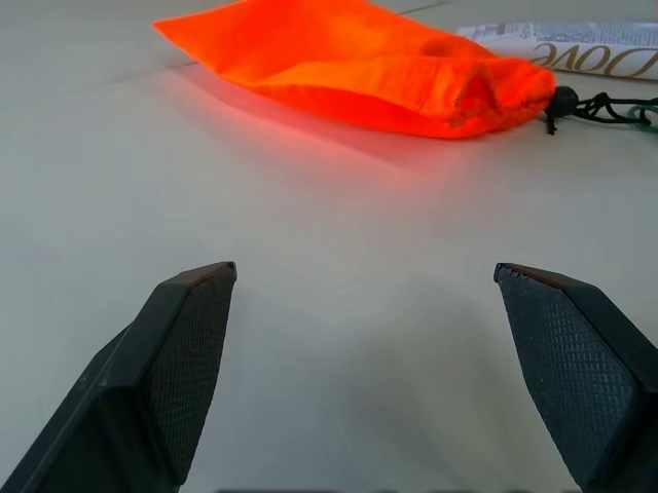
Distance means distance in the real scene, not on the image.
How distant is point x=635, y=354 from point x=363, y=160? Use a full sentence. Point x=363, y=160 and point x=635, y=354 are 0.142 meters apart.
Is point x=301, y=441 or is point x=545, y=110 the farther one from the camera? Use a full sentence. Between point x=301, y=441 and point x=545, y=110, the greater distance from the camera belongs to point x=545, y=110.
Need to know the nearer one: point x=635, y=354 or point x=450, y=444. Use a full sentence. Of point x=635, y=354 and point x=450, y=444, the camera is closer to point x=635, y=354.
Tell me the distance from the viewpoint to point x=354, y=362. Use a full sentence. Measured from the camera, point x=354, y=362 is 0.110 meters away.
Next, the distance between point x=301, y=441 and point x=450, y=444. Use a full sentence. In the real scene, point x=301, y=441 and point x=450, y=444 are separated by 0.036 meters, point to point.
How far off is point x=363, y=160 from whoever took this picture? Use a full sentence. Relative to the camera, point x=363, y=160 sits at a depth of 0.188 meters.
camera to point x=224, y=268 distance pls
Use a full sentence. The camera is separated from point x=224, y=268 by 0.093 meters.
What's the straight distance from point x=545, y=110 over to point x=354, y=362? Use a full sentence. The direct distance between point x=545, y=110 and point x=354, y=362 works out to 0.183 meters.
